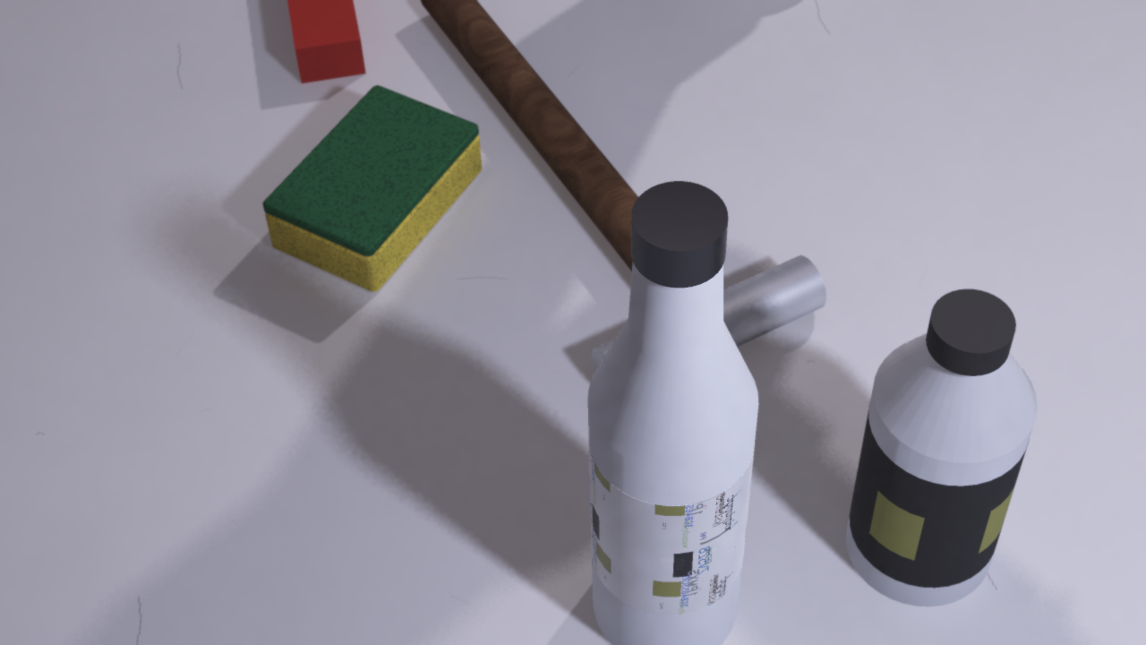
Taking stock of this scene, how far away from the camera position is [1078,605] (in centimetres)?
70.1

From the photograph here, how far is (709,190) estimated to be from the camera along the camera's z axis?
0.54 m

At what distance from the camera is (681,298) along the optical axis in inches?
21.15

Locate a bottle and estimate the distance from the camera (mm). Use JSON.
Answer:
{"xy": [941, 454], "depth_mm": 624}

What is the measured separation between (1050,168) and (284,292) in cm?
38.7

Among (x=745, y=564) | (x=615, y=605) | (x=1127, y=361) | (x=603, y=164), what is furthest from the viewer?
(x=603, y=164)

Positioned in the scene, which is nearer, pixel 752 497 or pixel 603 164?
pixel 752 497

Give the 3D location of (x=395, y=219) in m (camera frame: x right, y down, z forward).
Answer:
(-0.084, -0.048, 0.805)

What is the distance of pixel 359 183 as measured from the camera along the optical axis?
82.1 centimetres

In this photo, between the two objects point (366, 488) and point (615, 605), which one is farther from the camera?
point (366, 488)

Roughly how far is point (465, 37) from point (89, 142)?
20.3cm

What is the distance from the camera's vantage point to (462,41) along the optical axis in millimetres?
905

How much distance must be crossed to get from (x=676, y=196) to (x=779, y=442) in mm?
248

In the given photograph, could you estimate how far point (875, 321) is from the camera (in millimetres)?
800

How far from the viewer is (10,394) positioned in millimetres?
783

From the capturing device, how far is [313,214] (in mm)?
808

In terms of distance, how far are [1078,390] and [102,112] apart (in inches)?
20.28

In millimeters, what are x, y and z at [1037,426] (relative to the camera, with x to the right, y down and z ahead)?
(206, 46, 759)
